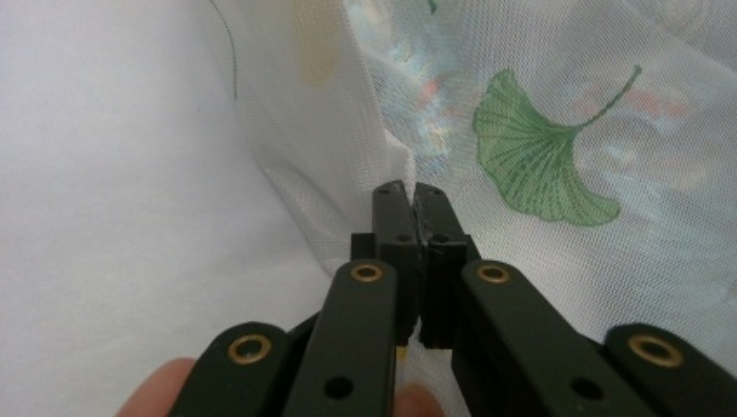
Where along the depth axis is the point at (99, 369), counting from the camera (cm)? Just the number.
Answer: 10.6
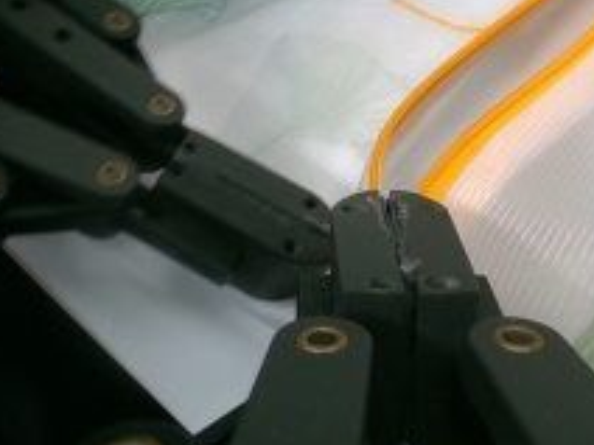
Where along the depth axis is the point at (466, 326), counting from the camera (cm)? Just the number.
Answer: 7.5
